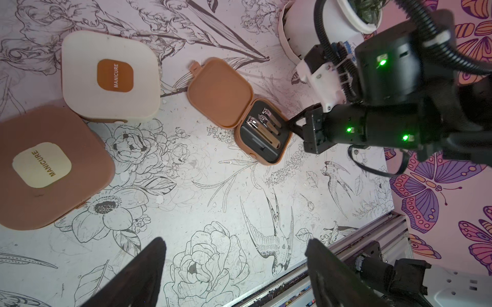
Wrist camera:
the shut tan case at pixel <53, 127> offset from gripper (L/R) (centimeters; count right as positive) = -21
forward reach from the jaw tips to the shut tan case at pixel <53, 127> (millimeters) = 123
